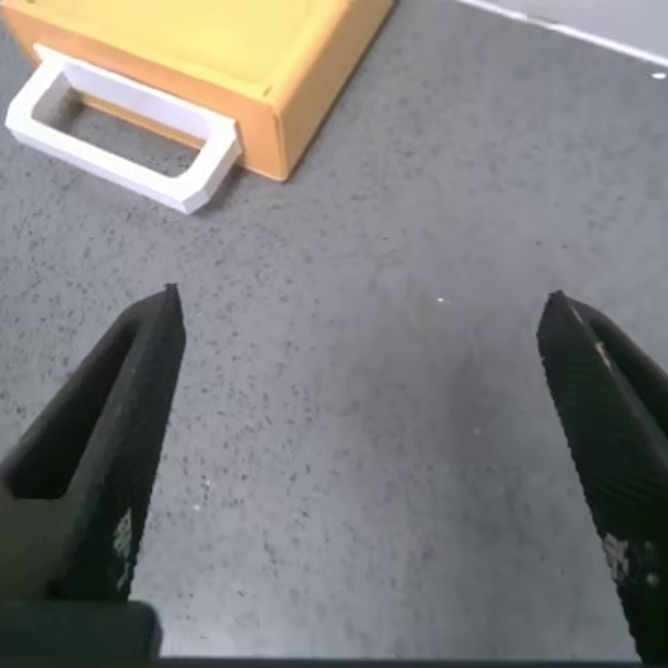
- Let's figure out how wide the handle at (65, 75) is.
- roughly 6.2 centimeters
- Estimate how far from the lens the handle at (65, 75) is.
- roughly 39.5 centimeters
